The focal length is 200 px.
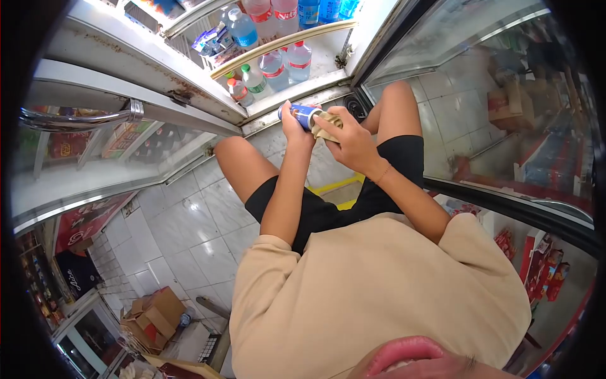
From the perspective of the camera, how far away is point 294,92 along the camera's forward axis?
0.78 m

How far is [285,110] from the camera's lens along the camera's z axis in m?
0.42

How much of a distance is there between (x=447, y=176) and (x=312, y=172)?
2.872 feet

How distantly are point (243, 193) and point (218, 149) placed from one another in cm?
13.6

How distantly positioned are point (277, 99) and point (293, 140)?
1.607 ft

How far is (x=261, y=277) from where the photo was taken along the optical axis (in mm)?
303

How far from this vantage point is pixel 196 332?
1.21 metres

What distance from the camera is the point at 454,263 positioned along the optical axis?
22.1 cm

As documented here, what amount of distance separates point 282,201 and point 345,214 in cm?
18.1

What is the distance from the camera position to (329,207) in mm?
512

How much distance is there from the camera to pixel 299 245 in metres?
0.43

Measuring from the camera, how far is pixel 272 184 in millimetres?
436

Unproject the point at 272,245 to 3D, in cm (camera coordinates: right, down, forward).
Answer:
(-7.8, 10.9, 38.2)

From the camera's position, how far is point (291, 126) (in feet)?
1.35

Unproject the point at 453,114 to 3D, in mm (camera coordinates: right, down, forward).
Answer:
(1017, -552, 1034)

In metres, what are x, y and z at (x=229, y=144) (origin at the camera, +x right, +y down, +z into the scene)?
(-0.204, -0.117, 0.447)
